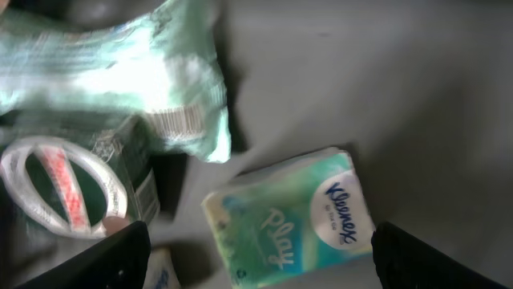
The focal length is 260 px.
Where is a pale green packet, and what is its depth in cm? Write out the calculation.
Position in the image: (289, 217)
Opposite edges: (217, 245), (363, 195)
Apparent size = sqrt((363 - 217)**2 + (245 - 195)**2) = 154 px
Real size ~ 7.3 cm
Depth = focal length * real size / apparent size = 260 * 7.3 / 154 = 12.3 cm
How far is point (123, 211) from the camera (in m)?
0.124
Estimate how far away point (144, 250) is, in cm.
9.5
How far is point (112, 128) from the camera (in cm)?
10.9
